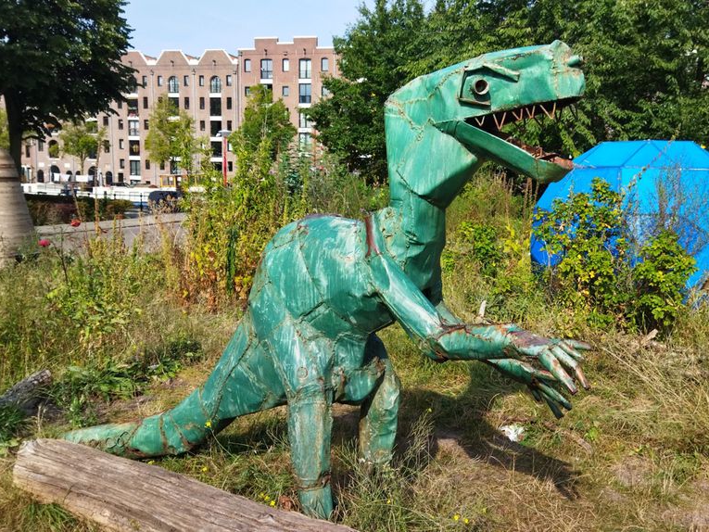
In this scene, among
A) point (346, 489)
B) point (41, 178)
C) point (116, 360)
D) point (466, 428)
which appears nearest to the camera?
point (346, 489)

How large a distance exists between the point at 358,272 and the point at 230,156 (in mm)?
50288

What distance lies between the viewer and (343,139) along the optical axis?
19.6 meters

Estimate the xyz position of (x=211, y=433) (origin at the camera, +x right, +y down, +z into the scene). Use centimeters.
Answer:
(-63, 75, 281)

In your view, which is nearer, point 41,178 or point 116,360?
point 116,360

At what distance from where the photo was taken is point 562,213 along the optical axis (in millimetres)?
5193

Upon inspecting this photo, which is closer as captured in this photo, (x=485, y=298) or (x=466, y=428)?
(x=466, y=428)

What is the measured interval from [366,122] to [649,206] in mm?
14603

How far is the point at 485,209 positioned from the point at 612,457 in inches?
235

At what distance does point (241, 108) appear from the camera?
171 feet

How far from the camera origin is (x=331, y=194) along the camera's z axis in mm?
8030

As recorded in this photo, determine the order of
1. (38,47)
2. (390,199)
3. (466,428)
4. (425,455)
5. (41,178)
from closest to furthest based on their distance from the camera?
(390,199) < (425,455) < (466,428) < (38,47) < (41,178)

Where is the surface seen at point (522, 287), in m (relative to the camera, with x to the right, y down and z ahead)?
(1.54, 0.20, 5.58)

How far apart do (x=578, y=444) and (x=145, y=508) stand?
8.03 ft

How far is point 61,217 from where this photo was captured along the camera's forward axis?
15.5m

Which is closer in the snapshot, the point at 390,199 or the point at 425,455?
the point at 390,199

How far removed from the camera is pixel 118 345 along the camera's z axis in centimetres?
505

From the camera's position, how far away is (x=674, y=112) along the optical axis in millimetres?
11647

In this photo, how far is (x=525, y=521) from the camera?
2784 millimetres

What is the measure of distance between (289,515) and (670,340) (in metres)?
3.53

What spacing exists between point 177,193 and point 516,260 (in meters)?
24.6

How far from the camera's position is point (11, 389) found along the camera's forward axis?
4099mm

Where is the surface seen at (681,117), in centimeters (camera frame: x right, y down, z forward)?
(632, -288, 1158)
